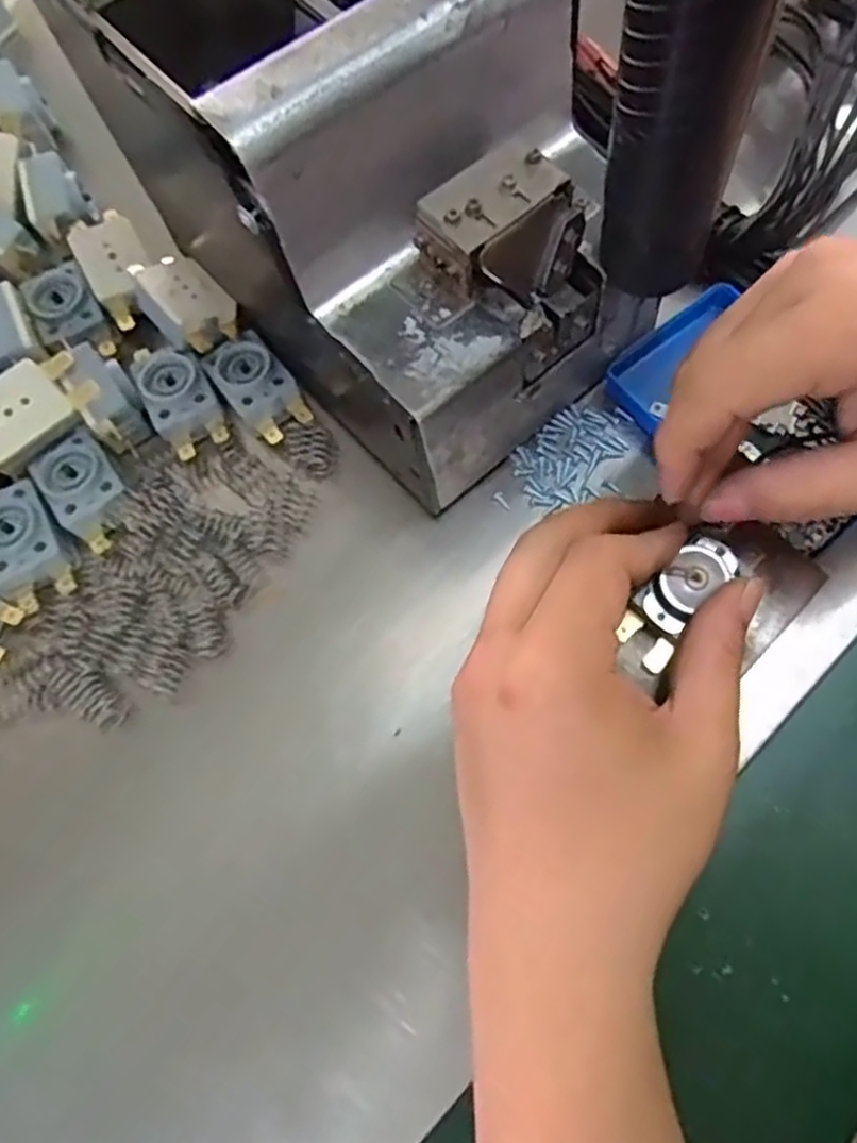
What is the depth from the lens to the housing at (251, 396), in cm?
32.6
